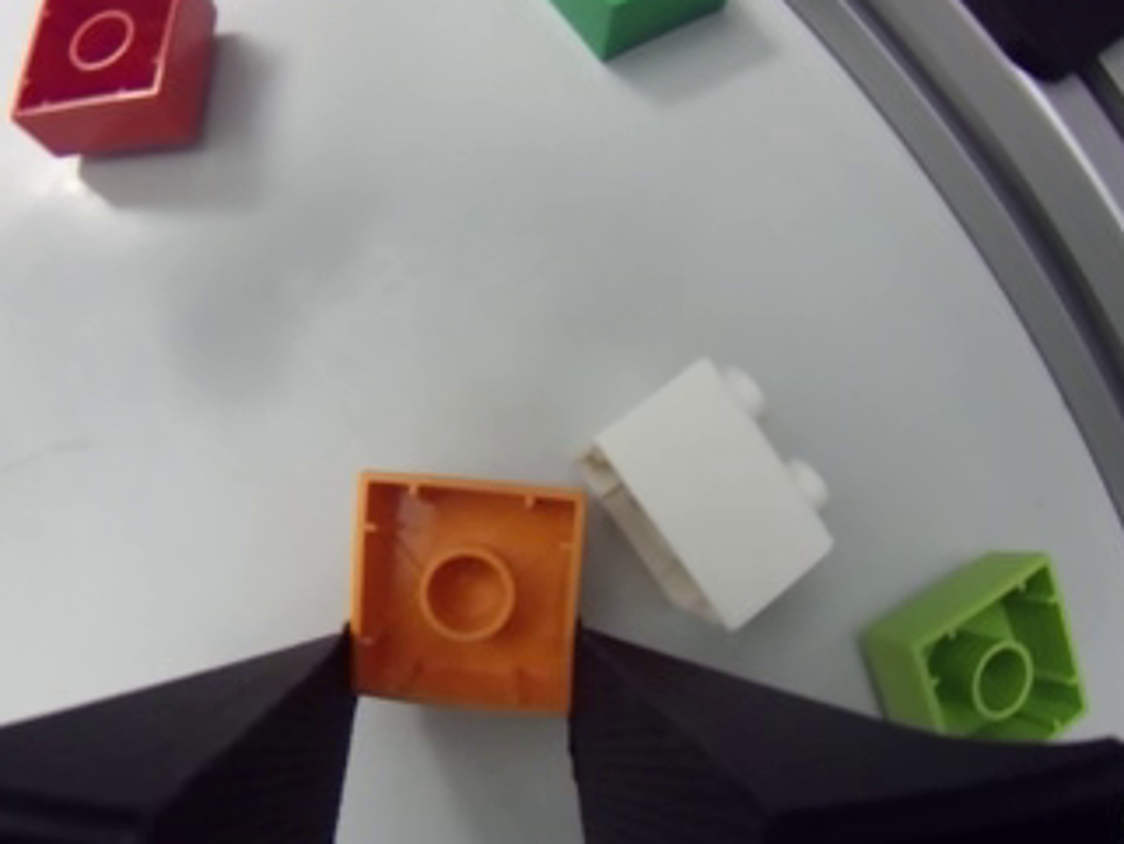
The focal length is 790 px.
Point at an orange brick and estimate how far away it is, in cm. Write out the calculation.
Pixel: (463, 586)
Edge pixels: (454, 709), (473, 482)
Apparent span = √((473 − 454)² + (709 − 482)²) = 228 px
True span ≈ 3.3 cm
Depth = focal length × true span ÷ apparent span = 790 × 3.3 ÷ 228 = 11.4 cm
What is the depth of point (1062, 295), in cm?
11.6
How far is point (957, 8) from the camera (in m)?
0.098
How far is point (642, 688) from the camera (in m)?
0.079
